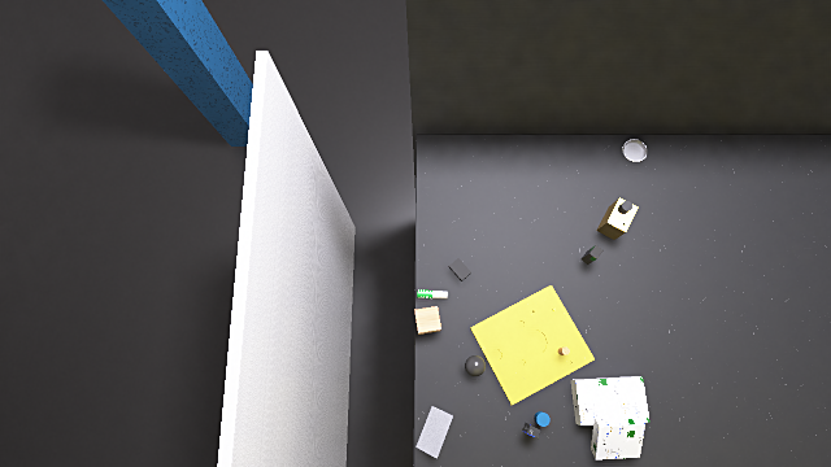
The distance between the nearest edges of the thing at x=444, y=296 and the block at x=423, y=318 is 1.9cm.
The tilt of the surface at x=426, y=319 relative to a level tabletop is 0 deg.
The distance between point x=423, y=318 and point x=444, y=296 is 7.4cm.
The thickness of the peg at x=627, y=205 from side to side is 2.2cm.
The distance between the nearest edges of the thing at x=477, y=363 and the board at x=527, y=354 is 1.1cm.
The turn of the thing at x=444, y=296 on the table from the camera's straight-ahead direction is 84 deg.
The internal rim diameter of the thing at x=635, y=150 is 5.2cm.
